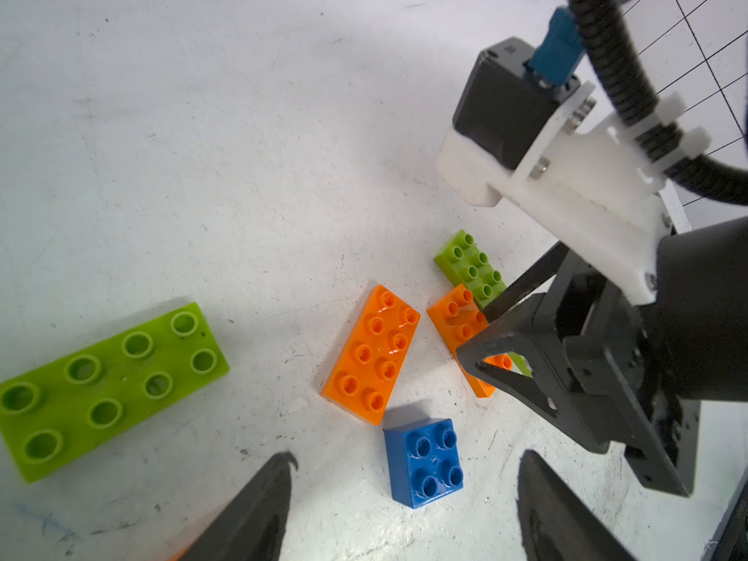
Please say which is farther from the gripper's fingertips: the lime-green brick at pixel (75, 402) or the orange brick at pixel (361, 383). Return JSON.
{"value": "lime-green brick"}

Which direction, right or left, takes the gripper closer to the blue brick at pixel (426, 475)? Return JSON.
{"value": "right"}

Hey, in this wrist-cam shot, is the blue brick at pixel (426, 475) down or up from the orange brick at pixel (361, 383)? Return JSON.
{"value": "down"}

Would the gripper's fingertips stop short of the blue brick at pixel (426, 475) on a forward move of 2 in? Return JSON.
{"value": false}

